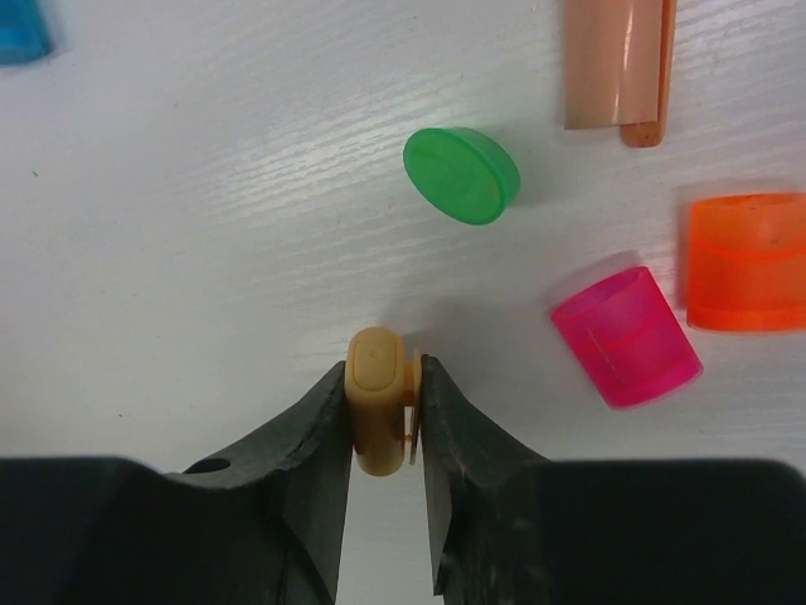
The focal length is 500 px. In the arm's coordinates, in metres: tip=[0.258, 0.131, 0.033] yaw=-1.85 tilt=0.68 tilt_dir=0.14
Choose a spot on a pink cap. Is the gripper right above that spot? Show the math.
Pink cap: at (620, 327)
Where the gripper would land: (399, 357)
Error right in the image ≈ 0.063 m
Error up in the image ≈ 0.019 m
Image right, in the arm's axes = (cos(yaw), sin(yaw)) = (cos(-1.85), sin(-1.85)) = (-0.276, -0.961)
Image up, in the arm's axes = (-sin(yaw), cos(yaw)) = (0.961, -0.276)
Move = error right × image right + error up × image up = 0.063 × (-0.276, -0.961) + 0.019 × (0.961, -0.276) = (0.001, -0.066) m
Target = tip + move = (0.258, 0.131) + (0.001, -0.066) = (0.259, 0.065) m
Length of the move = √(0.001² + (-0.066)²) = 0.066 m
Lined up (within 0.02 m)? 0.066 ≥ 0.02, so no
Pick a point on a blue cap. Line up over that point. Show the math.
Blue cap: at (23, 34)
Where the gripper would land: (399, 357)
Error right in the image ≈ -0.113 m
Error up in the image ≈ 0.100 m
Image right, in the arm's axes = (cos(yaw), sin(yaw)) = (cos(-1.85), sin(-1.85)) = (-0.276, -0.961)
Image up, in the arm's axes = (-sin(yaw), cos(yaw)) = (0.961, -0.276)
Move = error right × image right + error up × image up = -0.113 × (-0.276, -0.961) + 0.100 × (0.961, -0.276) = (0.127, 0.081) m
Target = tip + move = (0.258, 0.131) + (0.127, 0.081) = (0.385, 0.212) m
Length of the move = √(0.127² + 0.081²) = 0.151 m
Already lined up (within 0.02 m)? 0.151 ≥ 0.02, so no
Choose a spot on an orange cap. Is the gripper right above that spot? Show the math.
Orange cap: at (748, 238)
Where the gripper would land: (399, 357)
Error right in the image ≈ 0.088 m
Error up in the image ≈ 0.042 m
Image right, in the arm's axes = (cos(yaw), sin(yaw)) = (cos(-1.85), sin(-1.85)) = (-0.276, -0.961)
Image up, in the arm's axes = (-sin(yaw), cos(yaw)) = (0.961, -0.276)
Move = error right × image right + error up × image up = 0.088 × (-0.276, -0.961) + 0.042 × (0.961, -0.276) = (0.016, -0.096) m
Target = tip + move = (0.258, 0.131) + (0.016, -0.096) = (0.274, 0.035) m
Length of the move = √(0.016² + (-0.096)²) = 0.097 m
Lined up (within 0.02 m)? 0.097 ≥ 0.02, so no
